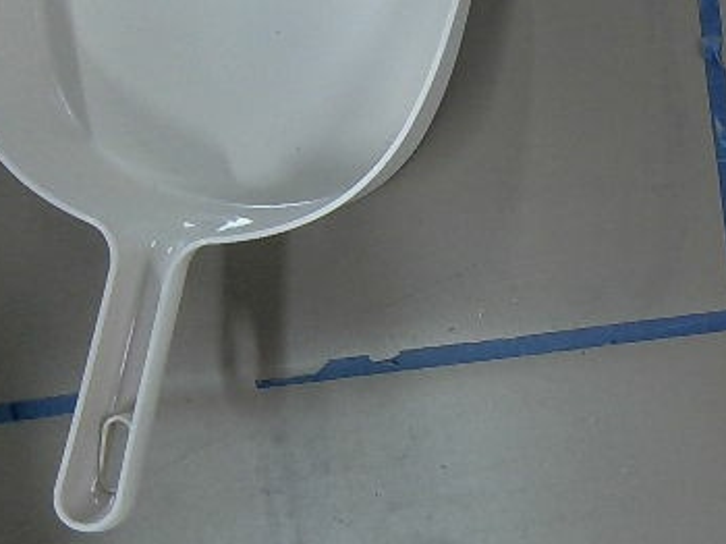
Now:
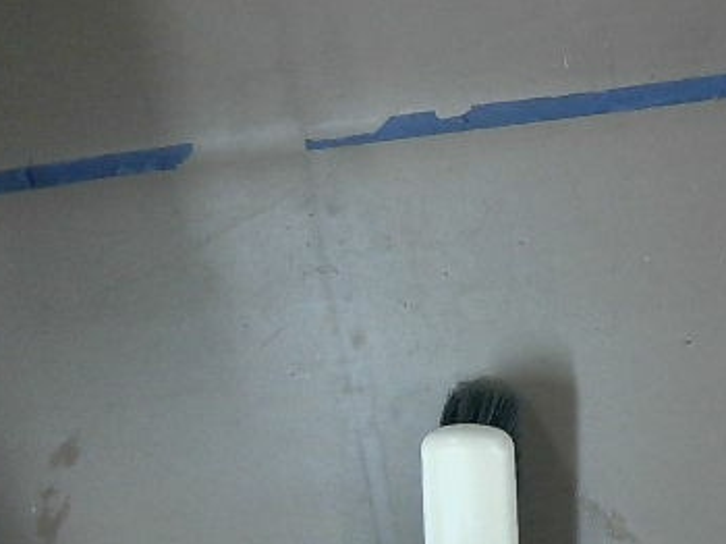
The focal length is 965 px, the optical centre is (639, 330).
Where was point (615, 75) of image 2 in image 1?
[522, 326]
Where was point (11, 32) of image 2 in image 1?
[2, 288]
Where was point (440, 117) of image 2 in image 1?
[373, 360]
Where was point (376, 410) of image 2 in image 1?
out of view
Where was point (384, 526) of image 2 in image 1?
out of view
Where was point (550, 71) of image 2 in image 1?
[467, 322]
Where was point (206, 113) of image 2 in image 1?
[169, 357]
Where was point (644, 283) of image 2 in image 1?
[550, 501]
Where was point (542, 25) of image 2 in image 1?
[459, 285]
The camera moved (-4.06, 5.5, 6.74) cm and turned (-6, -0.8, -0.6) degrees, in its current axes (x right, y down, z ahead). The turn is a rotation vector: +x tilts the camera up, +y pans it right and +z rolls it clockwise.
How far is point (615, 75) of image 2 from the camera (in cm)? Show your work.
Match in image 1: (522, 326)
Lens distortion: small
Corrected for the turn = (522, 326) rotated by (6, 0.8, 0.6) degrees = (536, 223)
Disparity in y = 223 - 75 = 148 px
Pixels from centre = 223 - 330 = -107 px
Depth = (focal length · move down - pixels from centre · move ahead) / disparity = (965 · 5.5 - (-107) · 6.74) / 148 = (5307.5 - (-721.18)) / 148 = 6028.68 / 148 = 40.7 cm
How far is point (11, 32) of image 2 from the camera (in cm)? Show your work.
Match in image 1: (2, 288)
Lens distortion: small
Corrected for the turn = (2, 288) rotated by (6, 0.8, 0.6) degrees = (16, 180)
Disparity in y = 180 - 32 = 148 px
Pixels from centre = 180 - 330 = -150 px
Depth = (focal length · move down - pixels from centre · move ahead) / disparity = (965 · 5.5 - (-150) · 6.74) / 148 = (5307.5 - (-1011)) / 148 = 6318.5 / 148 = 42.7 cm
